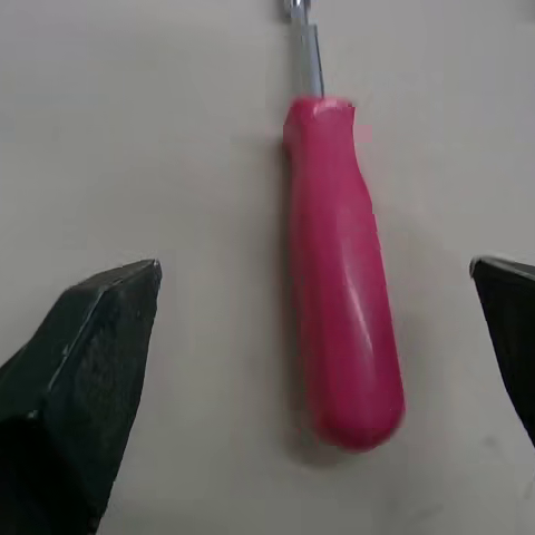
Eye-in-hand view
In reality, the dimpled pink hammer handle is 2.2cm wide.
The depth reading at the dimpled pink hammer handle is 9.2cm.
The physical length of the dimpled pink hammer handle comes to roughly 9.1cm.
